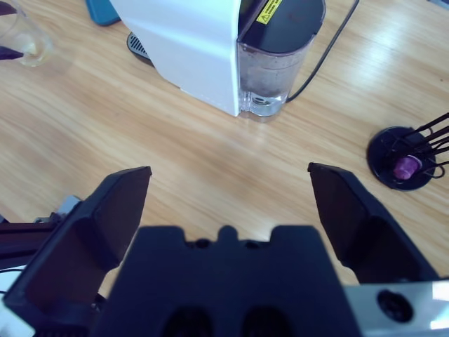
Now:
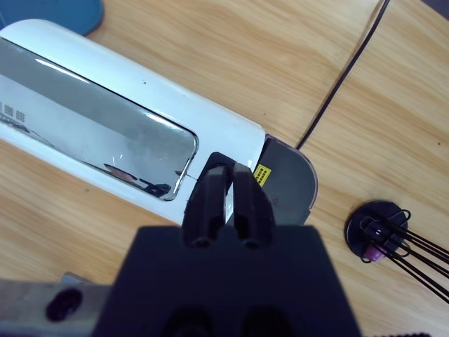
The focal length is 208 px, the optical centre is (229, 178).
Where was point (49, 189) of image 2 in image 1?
[84, 113]
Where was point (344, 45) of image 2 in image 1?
[340, 10]
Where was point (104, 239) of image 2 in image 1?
[121, 161]
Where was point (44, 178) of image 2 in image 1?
[83, 104]
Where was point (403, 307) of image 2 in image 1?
out of view
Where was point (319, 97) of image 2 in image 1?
[324, 43]
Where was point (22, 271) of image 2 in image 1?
[28, 195]
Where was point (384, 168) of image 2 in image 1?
[395, 99]
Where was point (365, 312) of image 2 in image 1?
hidden
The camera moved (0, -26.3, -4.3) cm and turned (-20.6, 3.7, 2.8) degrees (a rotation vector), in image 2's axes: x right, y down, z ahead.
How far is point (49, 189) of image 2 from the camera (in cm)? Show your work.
Match in image 1: (84, 113)
Lens distortion: small
Corrected for the turn = (84, 113) rotated by (20.6, -3.7, -2.8) degrees = (23, 19)
Disparity in y = 19 - 189 = -170 px
Pixels from centre = 19 - 178 = -159 px
Depth = (focal length × move down - pixels from centre × move ahead) / disparity = (208 × (-26.3) - (-159) × (-4.3)) / (-170) = (-5470.4 - 683.7) / (-170) = -6154.1 / (-170) = 36.2 cm
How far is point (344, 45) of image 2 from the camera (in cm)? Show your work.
Match in image 1: (340, 10)
Lens distortion: small
Corrected for the turn = (340, 10) rotated by (20.6, -3.7, -2.8) degrees = (361, -171)
Disparity in y = -171 - 45 = -216 px
Pixels from centre = -171 - 178 = -349 px
Depth = (focal length × move down - pixels from centre × move ahead) / disparity = (208 × (-26.3) - (-349) × (-4.3)) / (-216) = (-5470.4 - 1500.7) / (-216) = -6971.1 / (-216) = 32.3 cm
